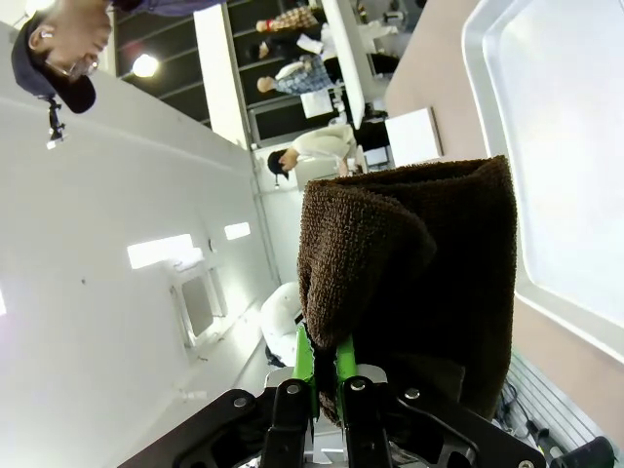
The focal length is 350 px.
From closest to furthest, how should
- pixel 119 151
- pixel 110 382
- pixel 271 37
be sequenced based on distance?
1. pixel 110 382
2. pixel 119 151
3. pixel 271 37

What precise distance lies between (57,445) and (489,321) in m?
2.00

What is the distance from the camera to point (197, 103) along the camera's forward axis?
5414mm

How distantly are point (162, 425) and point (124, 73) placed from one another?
5.76 m

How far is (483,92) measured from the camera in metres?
0.40

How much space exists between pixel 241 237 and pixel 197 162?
132.2 cm

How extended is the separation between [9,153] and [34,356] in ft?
3.51

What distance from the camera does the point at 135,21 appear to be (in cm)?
519.0

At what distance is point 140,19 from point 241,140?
327.8 centimetres

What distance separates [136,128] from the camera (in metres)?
2.77

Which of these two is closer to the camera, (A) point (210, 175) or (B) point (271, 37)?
(B) point (271, 37)

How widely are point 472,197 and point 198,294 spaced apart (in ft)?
11.34

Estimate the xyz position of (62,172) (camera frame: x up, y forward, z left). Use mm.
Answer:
(424, 1801, 1545)

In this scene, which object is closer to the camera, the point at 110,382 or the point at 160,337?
the point at 110,382

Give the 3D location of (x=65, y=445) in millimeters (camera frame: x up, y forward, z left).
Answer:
(-1048, 1286, 1262)

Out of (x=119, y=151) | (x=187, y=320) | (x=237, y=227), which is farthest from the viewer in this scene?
(x=237, y=227)

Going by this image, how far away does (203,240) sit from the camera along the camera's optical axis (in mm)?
3716

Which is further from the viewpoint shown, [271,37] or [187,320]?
[271,37]

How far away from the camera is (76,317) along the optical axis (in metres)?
1.70

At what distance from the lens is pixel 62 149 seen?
1.81 meters

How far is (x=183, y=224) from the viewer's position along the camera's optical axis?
3365 mm

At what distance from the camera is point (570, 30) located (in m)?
0.21

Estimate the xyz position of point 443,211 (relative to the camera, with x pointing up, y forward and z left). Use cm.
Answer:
(1.1, 12.3, -4.7)
